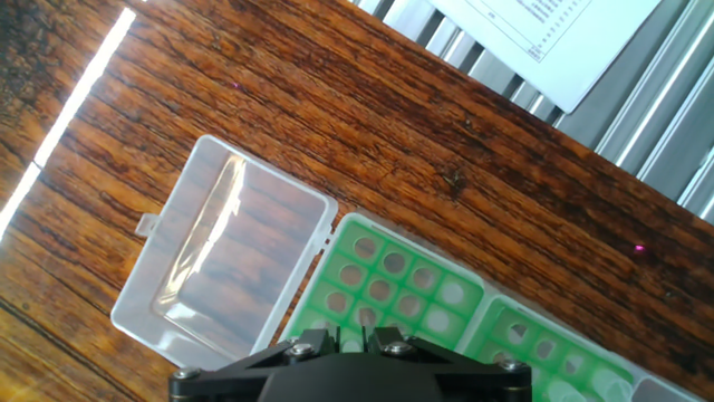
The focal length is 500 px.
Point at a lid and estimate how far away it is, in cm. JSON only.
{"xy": [241, 229], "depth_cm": 40.1}
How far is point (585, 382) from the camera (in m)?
0.268
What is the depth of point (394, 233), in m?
0.270
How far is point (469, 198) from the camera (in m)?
0.402
